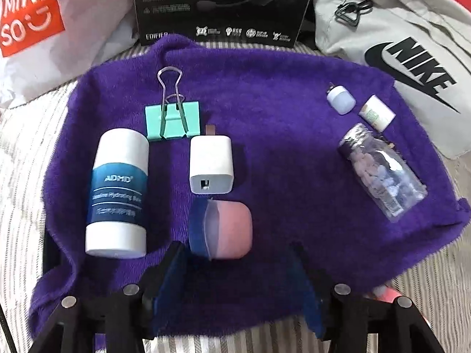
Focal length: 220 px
The white charger seen at x=210, y=151 width? Give it in centimetres. Leave out the unit.
Answer: 2.5
Which one's nearer, the purple towel seen at x=264, y=99 or the white charger seen at x=210, y=151?
Answer: white charger
